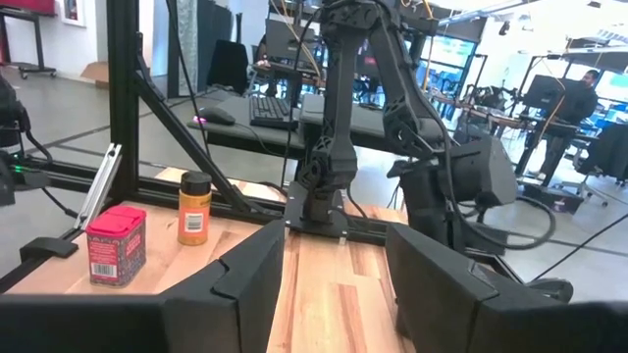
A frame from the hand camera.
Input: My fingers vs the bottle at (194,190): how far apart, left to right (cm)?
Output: Left 18.7 centimetres.
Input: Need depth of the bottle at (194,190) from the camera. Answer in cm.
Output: 47.6 centimetres.
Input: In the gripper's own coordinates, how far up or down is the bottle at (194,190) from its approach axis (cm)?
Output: Down 12.9 centimetres.
